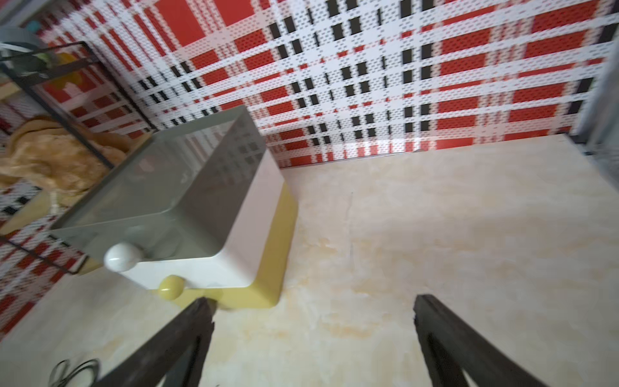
Given a 12 millimeters finger opening, is the yellow knob seen at column 172, row 284 too wide?
1) No
2) Yes
2)
Please state how far the yellow knob seen at column 172, row 284 has to travel left/right, up/down and forward/back, in directions relative to the camera, to get to the white knob seen at column 123, row 255.
1) right: 22 millimeters; down: 46 millimeters; back: 46 millimeters
2) left: 22 millimeters; up: 46 millimeters; back: 46 millimeters
3) right: 22 millimeters; up: 46 millimeters; back: 46 millimeters
4) left: 22 millimeters; down: 46 millimeters; back: 46 millimeters
2)
